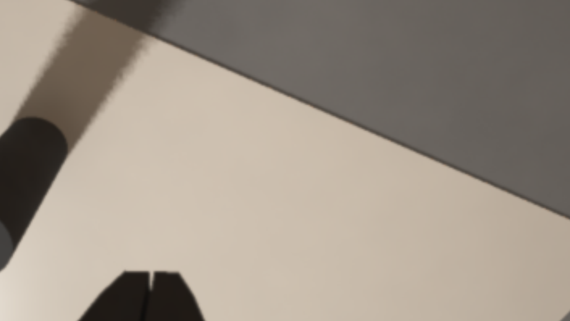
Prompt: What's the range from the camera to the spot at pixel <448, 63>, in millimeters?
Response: 205 mm

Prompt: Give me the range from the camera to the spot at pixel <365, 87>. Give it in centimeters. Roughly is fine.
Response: 20 cm

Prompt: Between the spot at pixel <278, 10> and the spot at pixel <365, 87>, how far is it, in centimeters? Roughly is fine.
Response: 5 cm

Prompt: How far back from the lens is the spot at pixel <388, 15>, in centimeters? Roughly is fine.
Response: 19 cm

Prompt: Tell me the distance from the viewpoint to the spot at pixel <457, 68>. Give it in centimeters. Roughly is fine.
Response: 21 cm

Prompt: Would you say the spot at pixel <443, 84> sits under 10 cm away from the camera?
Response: No

